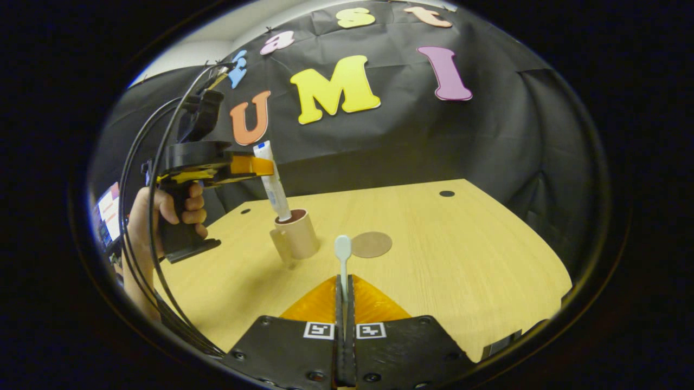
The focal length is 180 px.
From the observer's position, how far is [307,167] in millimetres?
696

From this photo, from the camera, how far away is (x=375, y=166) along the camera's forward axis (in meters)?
0.64

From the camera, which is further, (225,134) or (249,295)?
(225,134)

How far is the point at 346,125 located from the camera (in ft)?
1.98

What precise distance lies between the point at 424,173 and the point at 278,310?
0.65 m

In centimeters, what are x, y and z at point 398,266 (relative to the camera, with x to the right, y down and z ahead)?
(8.6, 13.1, 26.9)

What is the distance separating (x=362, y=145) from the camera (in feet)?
2.00

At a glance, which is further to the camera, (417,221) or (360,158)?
(360,158)

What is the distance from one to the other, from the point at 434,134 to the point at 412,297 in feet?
1.89

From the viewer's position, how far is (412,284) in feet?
0.74

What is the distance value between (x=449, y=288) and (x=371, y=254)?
6.51 inches

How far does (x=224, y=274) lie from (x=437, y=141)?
78.9 centimetres

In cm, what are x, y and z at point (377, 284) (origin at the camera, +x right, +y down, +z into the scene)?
(4.6, 15.2, 24.0)

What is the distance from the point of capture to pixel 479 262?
0.22 meters

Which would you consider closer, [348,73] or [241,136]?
[348,73]

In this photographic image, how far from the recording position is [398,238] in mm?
346

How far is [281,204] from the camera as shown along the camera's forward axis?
25.6cm

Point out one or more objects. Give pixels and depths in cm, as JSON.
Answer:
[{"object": "toothbrush", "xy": [342, 254], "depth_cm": 13.6}, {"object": "desktop", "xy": [461, 254], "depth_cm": 25.0}, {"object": "coaster", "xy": [371, 244], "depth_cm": 34.4}, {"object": "tube", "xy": [273, 184], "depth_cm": 24.0}, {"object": "cup", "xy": [295, 234], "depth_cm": 30.1}]
